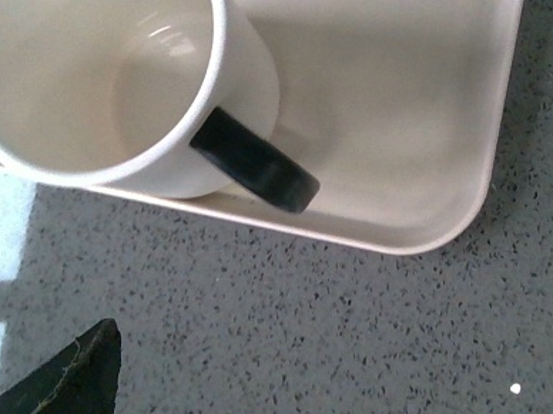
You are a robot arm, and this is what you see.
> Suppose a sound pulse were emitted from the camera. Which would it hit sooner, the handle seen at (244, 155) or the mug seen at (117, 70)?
the handle
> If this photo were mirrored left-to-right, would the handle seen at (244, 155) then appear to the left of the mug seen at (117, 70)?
yes
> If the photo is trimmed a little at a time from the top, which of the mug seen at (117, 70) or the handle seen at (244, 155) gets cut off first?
the mug
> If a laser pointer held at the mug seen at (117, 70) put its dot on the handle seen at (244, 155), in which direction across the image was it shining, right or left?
right
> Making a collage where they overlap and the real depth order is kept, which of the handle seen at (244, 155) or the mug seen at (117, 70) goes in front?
the handle
